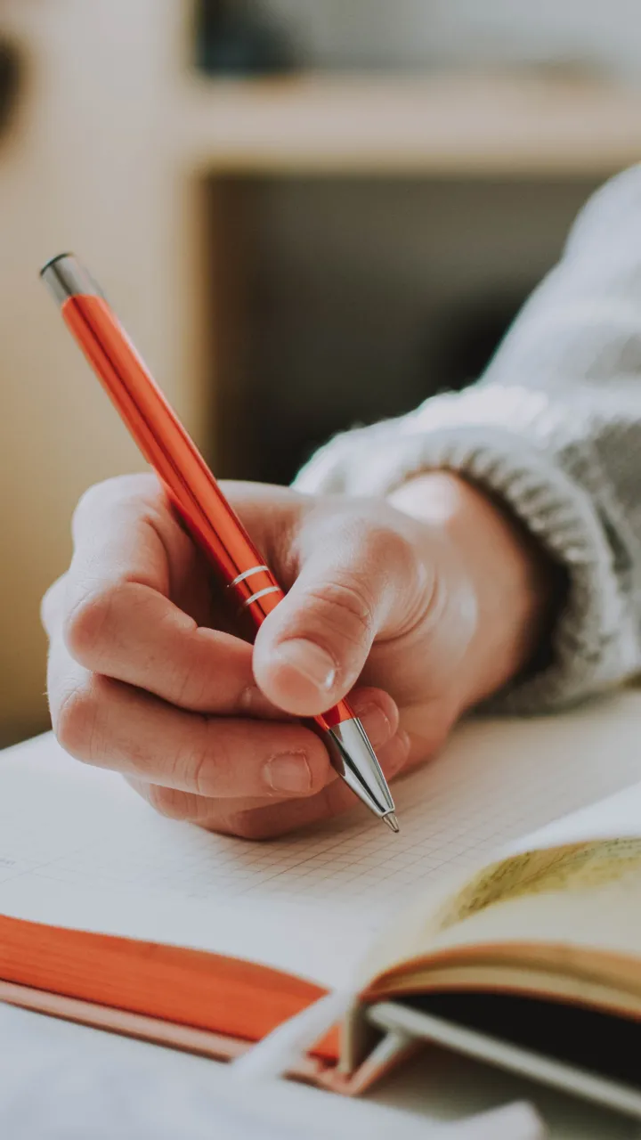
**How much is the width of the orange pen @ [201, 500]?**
From the image, the width of the orange pen @ [201, 500] is estimated at 0.8cm.

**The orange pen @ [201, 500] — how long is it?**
The object referred to as the orange pen @ [201, 500] is roughly 13.0cm long.

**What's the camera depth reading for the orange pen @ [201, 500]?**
Along the camera's viewing axis, the orange pen @ [201, 500] is 32.6cm out.

